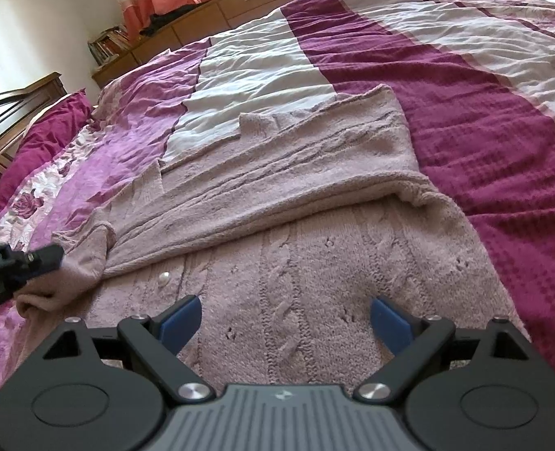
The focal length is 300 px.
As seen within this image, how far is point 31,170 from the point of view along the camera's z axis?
80.3 cm

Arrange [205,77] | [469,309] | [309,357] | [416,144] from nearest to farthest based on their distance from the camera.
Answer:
1. [469,309]
2. [309,357]
3. [416,144]
4. [205,77]

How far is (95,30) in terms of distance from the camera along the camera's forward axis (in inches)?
79.83

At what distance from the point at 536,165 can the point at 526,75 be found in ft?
0.536

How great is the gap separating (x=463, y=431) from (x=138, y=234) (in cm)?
32.9

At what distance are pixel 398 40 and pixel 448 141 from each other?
1.135 feet

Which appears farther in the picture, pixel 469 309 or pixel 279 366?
pixel 279 366

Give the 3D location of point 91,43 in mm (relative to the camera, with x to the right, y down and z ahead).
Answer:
(-1714, -1667, 2035)

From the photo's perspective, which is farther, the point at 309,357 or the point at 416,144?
the point at 416,144

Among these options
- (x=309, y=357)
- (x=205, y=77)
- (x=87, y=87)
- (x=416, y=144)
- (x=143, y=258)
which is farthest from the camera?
(x=87, y=87)

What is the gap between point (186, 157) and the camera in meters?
0.398

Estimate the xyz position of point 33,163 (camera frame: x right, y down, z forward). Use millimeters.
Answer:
(-885, -225, 823)

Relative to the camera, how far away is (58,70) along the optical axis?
1638mm

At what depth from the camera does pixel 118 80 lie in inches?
42.79

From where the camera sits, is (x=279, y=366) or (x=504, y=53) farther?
(x=504, y=53)

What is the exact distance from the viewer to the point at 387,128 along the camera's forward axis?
242mm

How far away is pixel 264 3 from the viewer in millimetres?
1854

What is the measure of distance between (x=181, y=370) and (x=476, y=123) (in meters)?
0.278

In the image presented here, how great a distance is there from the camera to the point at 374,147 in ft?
0.795

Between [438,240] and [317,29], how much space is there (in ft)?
2.459

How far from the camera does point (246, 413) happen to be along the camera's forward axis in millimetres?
49

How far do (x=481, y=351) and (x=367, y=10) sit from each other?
0.886 meters

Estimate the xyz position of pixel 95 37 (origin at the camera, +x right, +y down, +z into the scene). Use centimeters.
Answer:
(-170.3, -175.0, 205.7)
